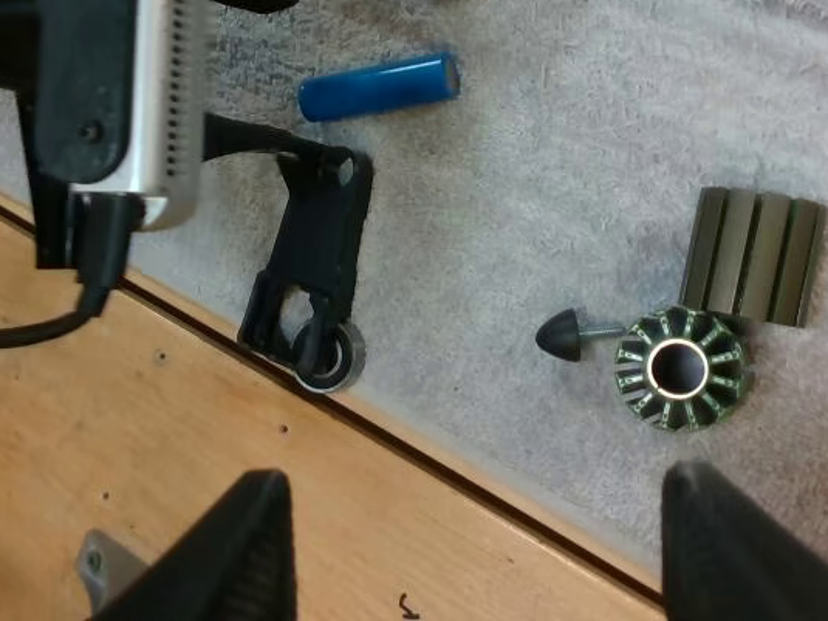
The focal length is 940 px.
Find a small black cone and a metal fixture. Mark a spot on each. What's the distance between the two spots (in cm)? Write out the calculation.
Small black cone: pixel (557, 335), depth: about 33.9 cm
Metal fixture: pixel (681, 373), depth: about 30.0 cm
Offset in the image plane: about 3.5 cm
Depth offset = 33.9 - 30.0 = 3.9 cm
Distance = sqrt(offset in the image plane^2 + depth offset^2) = sqrt(3.5^2 + 3.9^2) = 5.2 cm
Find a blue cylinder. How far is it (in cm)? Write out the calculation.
Location: (423, 79)
Edges: (299, 104), (457, 73)
Size in the image = sqrt((457 - 299)^2 + (104 - 73)^2) = 161 px
True size: about 6.7 cm
Depth = focal length * true size / size in the image = 940 * 6.7 / 161 = 39.1 cm
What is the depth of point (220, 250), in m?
0.413
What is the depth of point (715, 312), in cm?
30.5
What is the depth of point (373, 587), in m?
0.375
